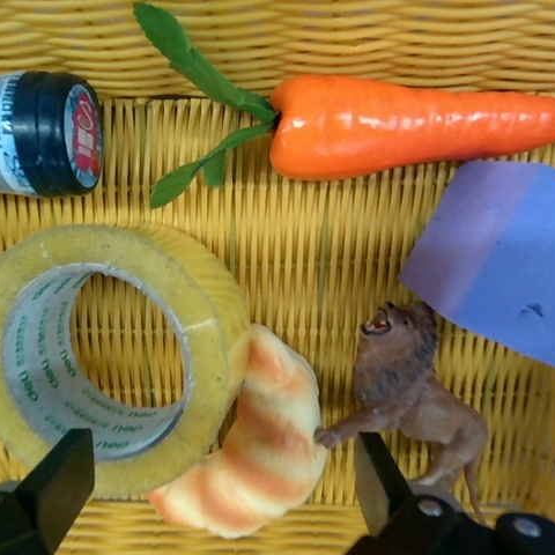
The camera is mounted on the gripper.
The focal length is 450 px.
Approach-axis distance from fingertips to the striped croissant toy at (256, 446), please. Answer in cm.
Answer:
4.8 cm
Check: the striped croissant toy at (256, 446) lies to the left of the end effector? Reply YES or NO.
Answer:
NO
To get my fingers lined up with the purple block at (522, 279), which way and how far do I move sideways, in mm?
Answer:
right 105 mm
